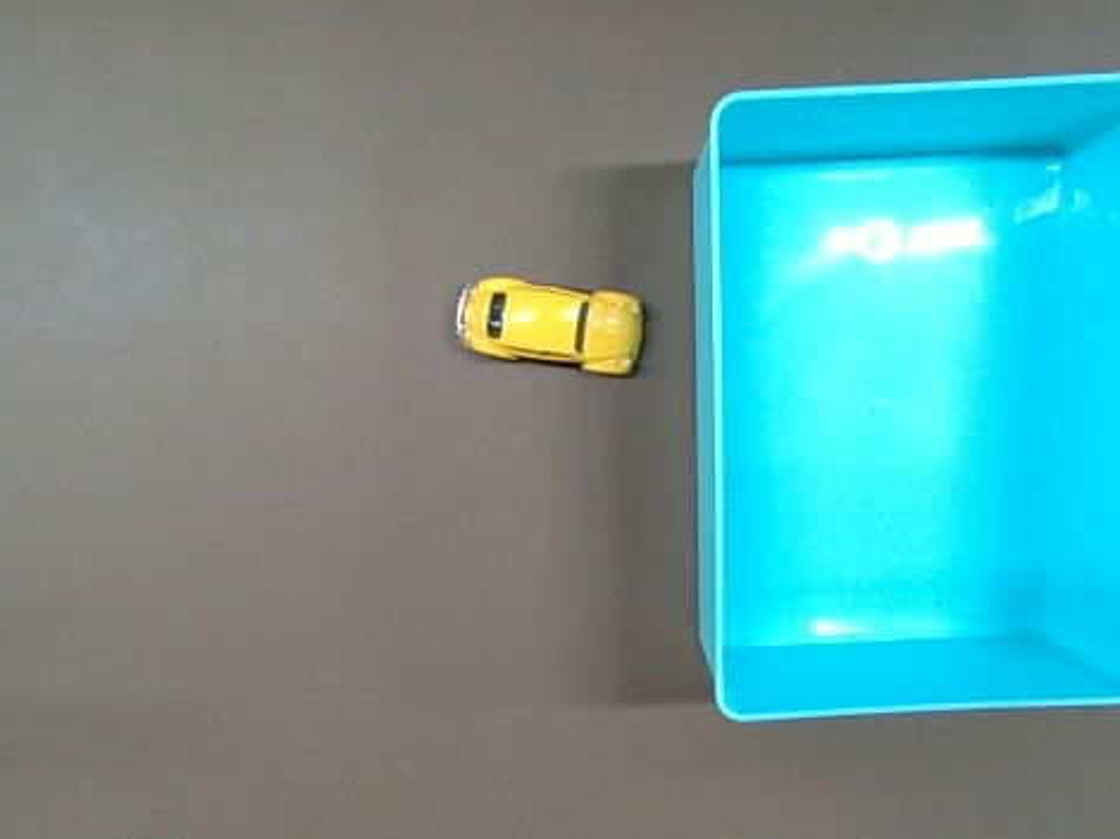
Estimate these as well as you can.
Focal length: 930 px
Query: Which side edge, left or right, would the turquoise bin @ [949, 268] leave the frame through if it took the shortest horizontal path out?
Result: Right.
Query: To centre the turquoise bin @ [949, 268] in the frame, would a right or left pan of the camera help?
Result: Right.
